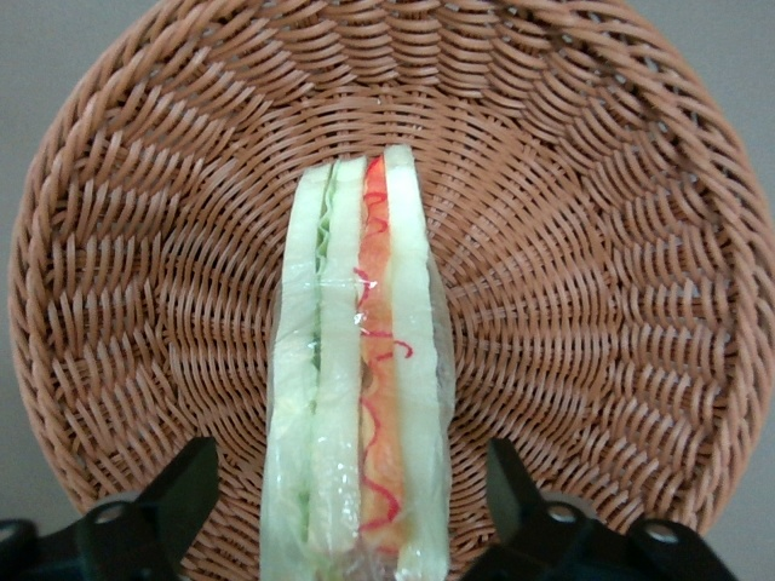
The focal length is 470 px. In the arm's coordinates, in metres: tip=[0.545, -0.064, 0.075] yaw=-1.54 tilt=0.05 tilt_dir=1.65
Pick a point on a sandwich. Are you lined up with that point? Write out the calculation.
Sandwich: pixel (357, 400)
Spot straight below the gripper: (356, 447)
Gap right in the picture ≈ 0.005 m
Gap up in the picture ≈ 0.029 m
Picture right, in the arm's axes = (cos(yaw), sin(yaw)) = (cos(-1.54), sin(-1.54)) = (0.031, -1.000)
Picture up, in the arm's axes = (-sin(yaw), cos(yaw)) = (1.000, 0.031)
Move = gap right × picture right + gap up × picture up = 0.005 × (0.031, -1.000) + 0.029 × (1.000, 0.031) = (0.029, -0.004) m
Target = tip + move = (0.545, -0.064) + (0.029, -0.004) = (0.574, -0.068) m
Length of the move = √(0.029² + (-0.004)²) = 0.029 m
Lined up (within 0.02 m)? 0.029 ≥ 0.02, so no
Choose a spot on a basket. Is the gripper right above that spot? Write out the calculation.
Basket: pixel (581, 242)
Spot straight below the gripper: (356, 447)
Gap right in the picture ≈ 0.094 m
Gap up in the picture ≈ 0.067 m
Picture right, in the arm's axes = (cos(yaw), sin(yaw)) = (cos(-1.54), sin(-1.54)) = (0.031, -1.000)
Picture up, in the arm's axes = (-sin(yaw), cos(yaw)) = (1.000, 0.031)
Move = gap right × picture right + gap up × picture up = 0.094 × (0.031, -1.000) + 0.067 × (1.000, 0.031) = (0.070, -0.092) m
Target = tip + move = (0.545, -0.064) + (0.070, -0.092) = (0.615, -0.156) m
Length of the move = √(0.070² + (-0.092)²) = 0.116 m
Lined up (within 0.02 m)? 0.116 ≥ 0.02, so no
